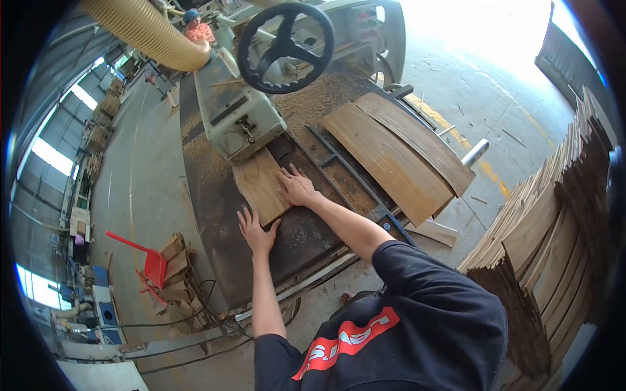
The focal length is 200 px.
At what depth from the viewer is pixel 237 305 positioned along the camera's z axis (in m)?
0.636

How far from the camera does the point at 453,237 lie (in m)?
1.250

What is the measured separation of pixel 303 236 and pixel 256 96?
476 millimetres

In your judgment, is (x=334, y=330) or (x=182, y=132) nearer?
(x=334, y=330)

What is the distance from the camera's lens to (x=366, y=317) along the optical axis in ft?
1.185

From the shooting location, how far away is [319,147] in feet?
2.277

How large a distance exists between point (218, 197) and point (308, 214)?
398 mm

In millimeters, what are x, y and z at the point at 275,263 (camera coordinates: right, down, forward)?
(-134, 211, 619)

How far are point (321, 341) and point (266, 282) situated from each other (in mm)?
229

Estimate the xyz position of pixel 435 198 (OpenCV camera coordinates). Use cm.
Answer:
(34.5, 0.1, 50.9)

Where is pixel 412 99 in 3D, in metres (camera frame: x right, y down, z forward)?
(0.975, -1.007, 1.696)

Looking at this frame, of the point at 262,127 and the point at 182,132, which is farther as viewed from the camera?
the point at 182,132

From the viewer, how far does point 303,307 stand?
4.325 ft

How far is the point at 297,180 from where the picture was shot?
0.612 meters

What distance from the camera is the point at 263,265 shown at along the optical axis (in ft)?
1.705

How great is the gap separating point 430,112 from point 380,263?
6.153 ft

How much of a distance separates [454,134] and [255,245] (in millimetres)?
1871

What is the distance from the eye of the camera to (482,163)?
129.8 cm

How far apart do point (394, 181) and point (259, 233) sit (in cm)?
43.2

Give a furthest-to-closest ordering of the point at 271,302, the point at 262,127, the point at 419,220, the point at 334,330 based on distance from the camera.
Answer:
the point at 262,127 > the point at 419,220 > the point at 271,302 > the point at 334,330

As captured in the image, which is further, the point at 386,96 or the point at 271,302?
the point at 386,96

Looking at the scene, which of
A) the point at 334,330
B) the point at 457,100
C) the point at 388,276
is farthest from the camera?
the point at 457,100

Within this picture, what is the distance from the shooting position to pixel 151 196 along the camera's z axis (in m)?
2.081
